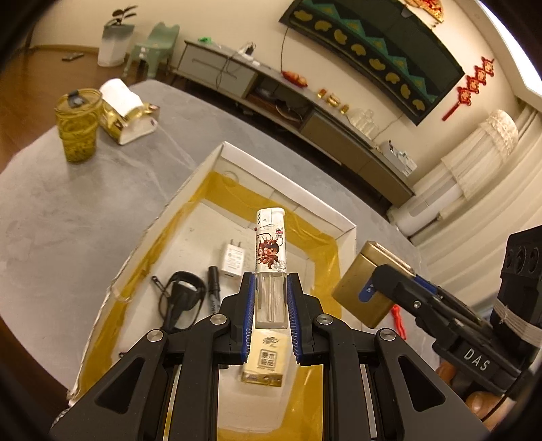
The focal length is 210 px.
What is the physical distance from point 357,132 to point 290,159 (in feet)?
3.794

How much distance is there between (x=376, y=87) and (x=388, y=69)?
0.767 ft

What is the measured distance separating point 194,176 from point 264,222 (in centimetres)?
9.8

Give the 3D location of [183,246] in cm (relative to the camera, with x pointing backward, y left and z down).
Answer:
(-27.2, 11.7, 2.9)

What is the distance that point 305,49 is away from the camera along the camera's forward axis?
1207 mm

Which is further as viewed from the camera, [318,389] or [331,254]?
[331,254]

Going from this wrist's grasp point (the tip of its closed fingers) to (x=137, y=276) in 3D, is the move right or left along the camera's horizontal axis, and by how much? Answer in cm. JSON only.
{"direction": "left", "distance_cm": 11.2}

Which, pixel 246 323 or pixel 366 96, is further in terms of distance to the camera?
pixel 366 96

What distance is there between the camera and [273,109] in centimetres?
139.4

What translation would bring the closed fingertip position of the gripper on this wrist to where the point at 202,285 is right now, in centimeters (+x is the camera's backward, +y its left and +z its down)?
(-10.1, 7.7, 3.6)

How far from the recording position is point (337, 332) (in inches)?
2.73

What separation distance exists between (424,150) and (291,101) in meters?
1.384

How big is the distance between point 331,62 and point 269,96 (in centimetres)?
60.8

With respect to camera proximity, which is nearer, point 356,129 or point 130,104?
point 130,104

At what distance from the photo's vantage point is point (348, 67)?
123.7cm

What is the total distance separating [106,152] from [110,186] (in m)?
0.085

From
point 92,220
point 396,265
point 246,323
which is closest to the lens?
point 246,323

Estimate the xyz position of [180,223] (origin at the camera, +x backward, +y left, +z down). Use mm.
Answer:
(-257, 115, -3)

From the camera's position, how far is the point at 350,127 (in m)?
1.367

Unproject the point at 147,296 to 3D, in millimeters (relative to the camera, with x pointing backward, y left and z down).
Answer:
(-211, 145, 86)

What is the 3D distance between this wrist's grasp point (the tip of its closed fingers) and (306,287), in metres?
0.219

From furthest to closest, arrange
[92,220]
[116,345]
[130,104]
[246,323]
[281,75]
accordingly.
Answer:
[281,75]
[130,104]
[92,220]
[116,345]
[246,323]

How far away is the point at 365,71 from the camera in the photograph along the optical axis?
1.152m

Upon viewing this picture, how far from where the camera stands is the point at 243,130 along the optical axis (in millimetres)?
525

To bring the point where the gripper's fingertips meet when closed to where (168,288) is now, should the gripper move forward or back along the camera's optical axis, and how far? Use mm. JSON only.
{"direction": "forward", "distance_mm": 92}

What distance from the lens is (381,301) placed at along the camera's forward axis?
0.125 meters

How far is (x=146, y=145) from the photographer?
13.19 inches
